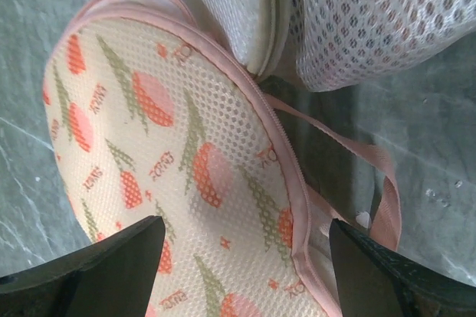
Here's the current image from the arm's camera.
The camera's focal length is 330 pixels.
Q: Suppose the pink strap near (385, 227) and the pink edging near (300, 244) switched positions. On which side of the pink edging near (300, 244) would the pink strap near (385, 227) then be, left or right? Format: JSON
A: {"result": "left"}
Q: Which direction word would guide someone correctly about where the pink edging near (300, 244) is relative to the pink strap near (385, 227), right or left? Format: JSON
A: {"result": "left"}
